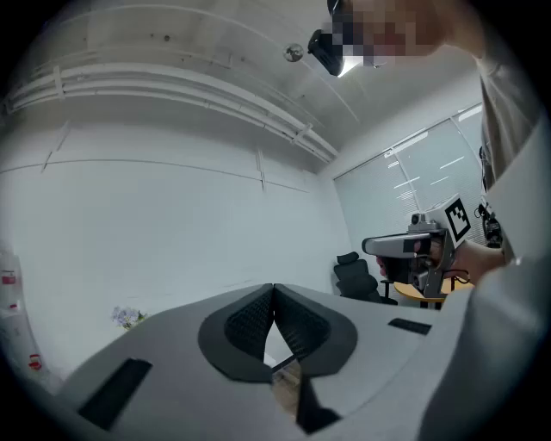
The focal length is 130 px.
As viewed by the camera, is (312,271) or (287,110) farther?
(287,110)

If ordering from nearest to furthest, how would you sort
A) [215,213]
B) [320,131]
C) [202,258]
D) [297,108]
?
1. [202,258]
2. [215,213]
3. [297,108]
4. [320,131]

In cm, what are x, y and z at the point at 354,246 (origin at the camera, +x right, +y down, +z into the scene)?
(129.6, 44.7, 192.6)

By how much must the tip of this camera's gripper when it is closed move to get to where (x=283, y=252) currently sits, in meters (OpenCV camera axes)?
(0.083, 0.314, 1.299)

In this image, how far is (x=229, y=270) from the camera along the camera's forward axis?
999 millimetres

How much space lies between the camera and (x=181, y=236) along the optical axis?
853mm

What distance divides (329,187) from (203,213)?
2.14 m

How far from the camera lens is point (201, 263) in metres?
0.88

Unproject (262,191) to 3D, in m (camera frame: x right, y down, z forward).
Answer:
(-0.156, -0.330, 1.499)

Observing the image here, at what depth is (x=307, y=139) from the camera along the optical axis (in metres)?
1.84

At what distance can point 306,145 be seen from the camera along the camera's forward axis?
1.86 metres

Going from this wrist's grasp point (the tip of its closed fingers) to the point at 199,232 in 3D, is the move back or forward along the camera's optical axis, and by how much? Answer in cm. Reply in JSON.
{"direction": "forward", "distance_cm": 83.9}

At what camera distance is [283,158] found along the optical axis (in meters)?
2.03

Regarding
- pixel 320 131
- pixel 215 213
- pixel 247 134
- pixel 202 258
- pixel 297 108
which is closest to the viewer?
pixel 202 258

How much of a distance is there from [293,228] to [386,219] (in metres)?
1.41

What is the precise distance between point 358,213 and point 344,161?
96.1cm

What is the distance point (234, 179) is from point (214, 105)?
81.3cm

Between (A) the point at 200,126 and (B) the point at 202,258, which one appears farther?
(A) the point at 200,126

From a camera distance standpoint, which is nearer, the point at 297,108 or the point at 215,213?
the point at 215,213

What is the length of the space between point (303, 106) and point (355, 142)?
119.7cm

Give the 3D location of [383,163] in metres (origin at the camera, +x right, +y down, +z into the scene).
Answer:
(1.656, -0.867, 1.560)

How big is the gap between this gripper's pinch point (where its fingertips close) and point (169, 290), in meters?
1.03

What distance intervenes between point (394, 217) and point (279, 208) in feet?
5.46

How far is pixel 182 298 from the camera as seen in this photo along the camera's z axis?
718 mm

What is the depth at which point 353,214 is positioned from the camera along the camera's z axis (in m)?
1.96

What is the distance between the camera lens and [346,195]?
205.7 cm

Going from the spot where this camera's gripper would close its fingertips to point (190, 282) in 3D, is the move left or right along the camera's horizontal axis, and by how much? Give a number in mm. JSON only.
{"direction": "left", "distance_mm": 622}
